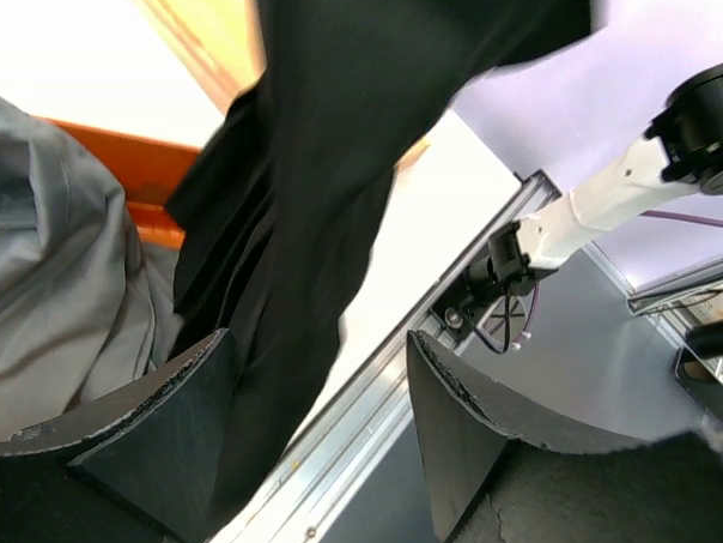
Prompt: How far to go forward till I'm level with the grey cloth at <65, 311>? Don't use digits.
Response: One hundred forty-nine millimetres.

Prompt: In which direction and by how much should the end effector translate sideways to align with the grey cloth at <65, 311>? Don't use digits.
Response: Left by two hundred twenty-eight millimetres.

